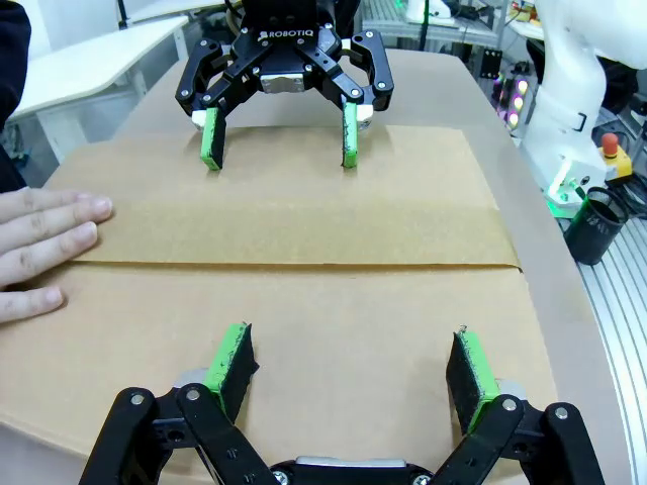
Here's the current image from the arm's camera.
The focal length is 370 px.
What is the distance between the camera and pixel (248, 61)?
1. 224 mm 2. 149 mm
1
What distance separates pixel (395, 233) from the camera?
1. 194 mm 2. 373 mm 3. 101 mm 4. 716 mm
1
Pixel (406, 43) vs pixel (449, 249): is the first one farther from the camera?
1. No 2. Yes
2
